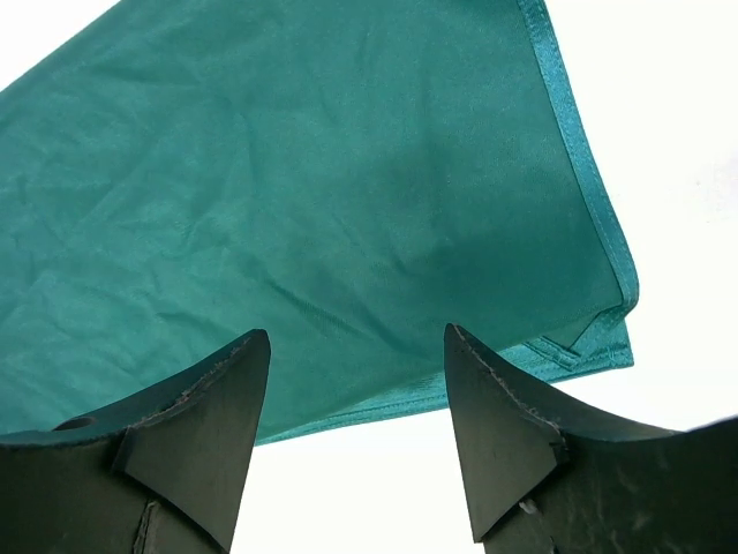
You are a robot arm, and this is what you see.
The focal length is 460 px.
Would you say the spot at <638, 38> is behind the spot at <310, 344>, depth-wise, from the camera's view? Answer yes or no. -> No.
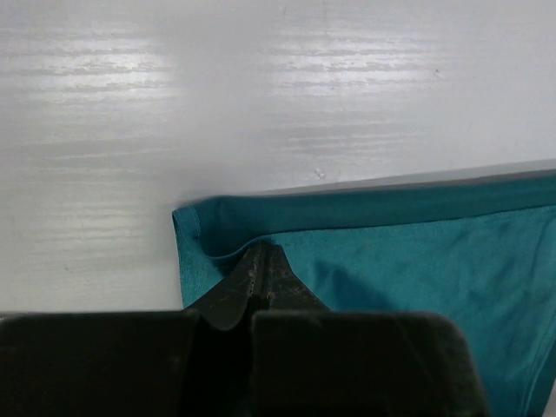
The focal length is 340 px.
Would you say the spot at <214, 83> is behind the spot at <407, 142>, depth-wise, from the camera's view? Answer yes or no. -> No.
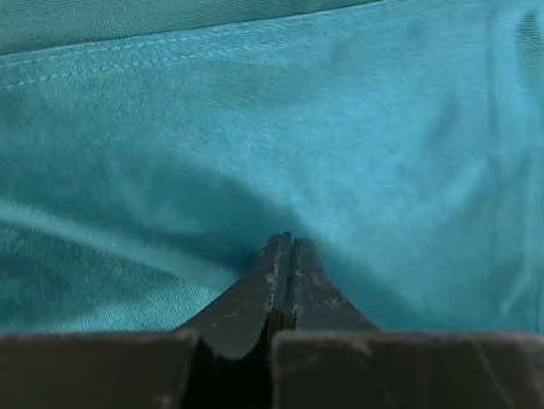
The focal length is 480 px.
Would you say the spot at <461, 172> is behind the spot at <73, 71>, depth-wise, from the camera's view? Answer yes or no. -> Yes.
